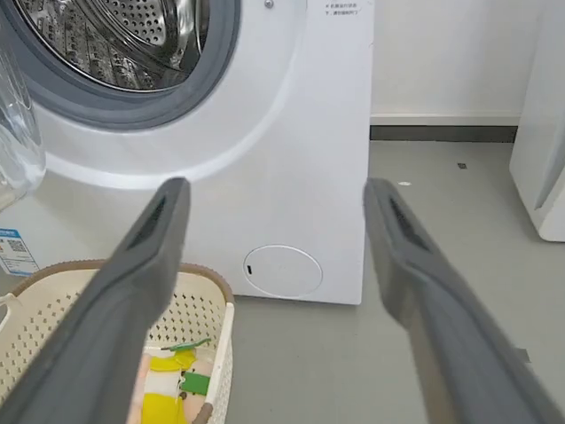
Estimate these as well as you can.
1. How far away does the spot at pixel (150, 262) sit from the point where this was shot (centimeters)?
8.4 cm
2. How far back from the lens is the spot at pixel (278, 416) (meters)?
0.567 m
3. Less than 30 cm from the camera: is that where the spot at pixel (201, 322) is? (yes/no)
No
